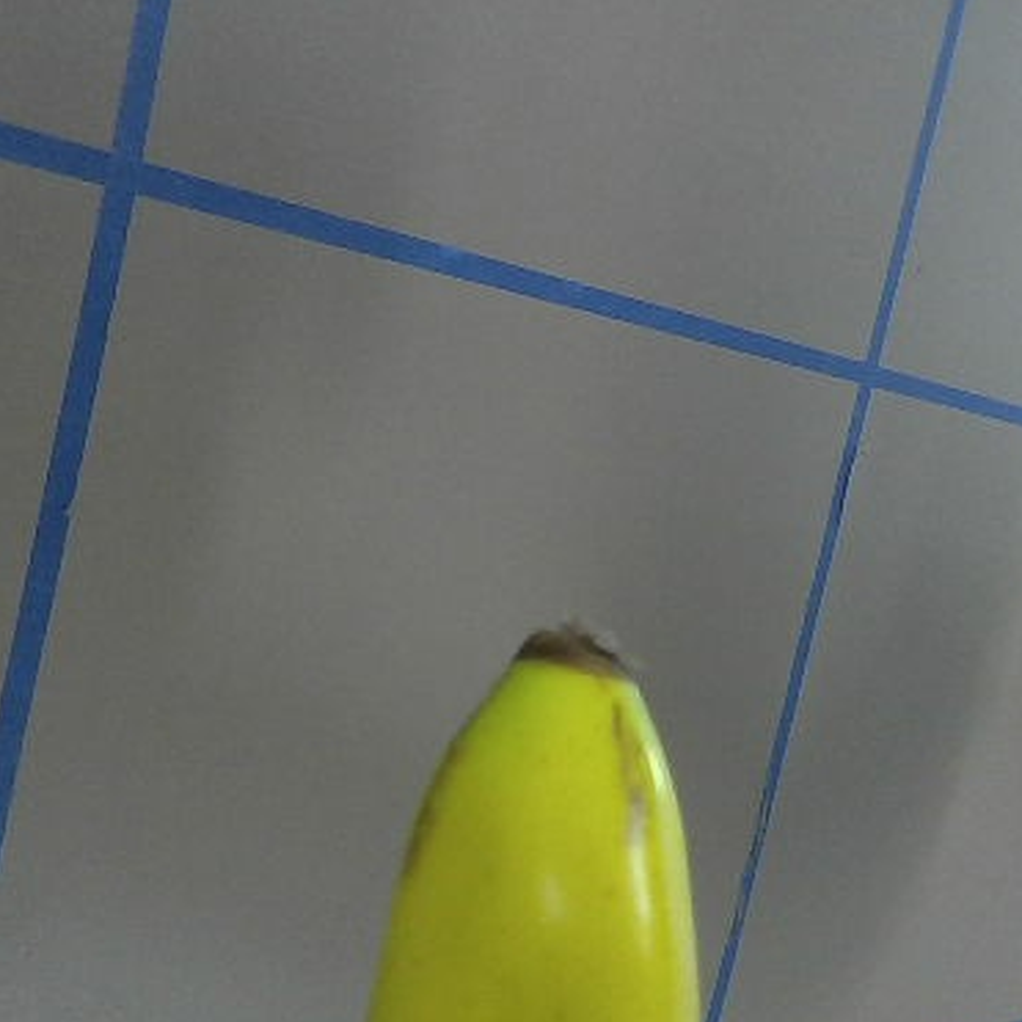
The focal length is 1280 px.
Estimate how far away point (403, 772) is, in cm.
49.2
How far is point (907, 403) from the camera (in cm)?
64.7
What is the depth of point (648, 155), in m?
0.51
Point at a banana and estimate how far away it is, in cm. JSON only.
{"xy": [541, 954], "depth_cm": 13.2}
